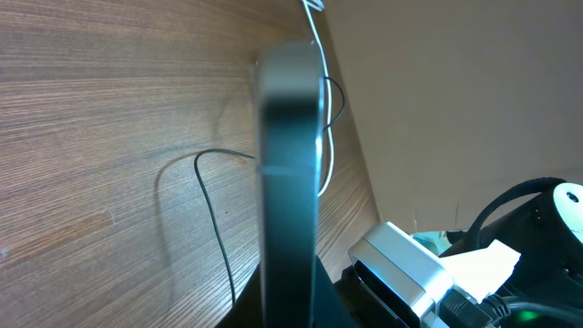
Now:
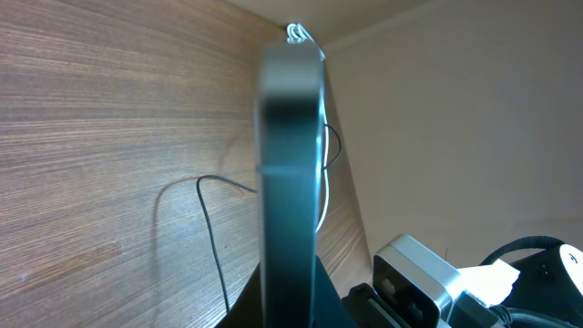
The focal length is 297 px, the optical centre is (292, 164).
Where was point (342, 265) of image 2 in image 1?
[349, 227]
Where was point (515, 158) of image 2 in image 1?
[533, 105]
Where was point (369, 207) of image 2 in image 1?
[376, 166]
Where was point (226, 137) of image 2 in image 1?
[218, 96]
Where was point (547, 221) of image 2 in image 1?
[566, 170]
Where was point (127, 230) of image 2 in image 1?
[117, 199]
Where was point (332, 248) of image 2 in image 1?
[340, 209]
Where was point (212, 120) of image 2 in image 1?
[201, 78]
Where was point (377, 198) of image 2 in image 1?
[385, 156]
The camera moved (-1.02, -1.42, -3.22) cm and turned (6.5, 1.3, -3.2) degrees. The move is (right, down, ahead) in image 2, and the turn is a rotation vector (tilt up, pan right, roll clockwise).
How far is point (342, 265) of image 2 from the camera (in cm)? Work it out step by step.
In image 1: (349, 227)
Lens distortion: small
Without the rotation = (349, 227) rotated by (-6.5, -1.3, 3.2) degrees = (339, 266)
Disparity in x = 339 - 342 = -3 px, too small to triangulate
Depth by eye ≈ 79.4 cm
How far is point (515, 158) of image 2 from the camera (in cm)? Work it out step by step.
In image 1: (533, 105)
Lens distortion: small
Without the rotation = (533, 105) rotated by (-6.5, -1.3, 3.2) degrees = (521, 153)
Disparity in x = 521 - 515 = 6 px, too small to triangulate
Depth by eye ≈ 73.8 cm
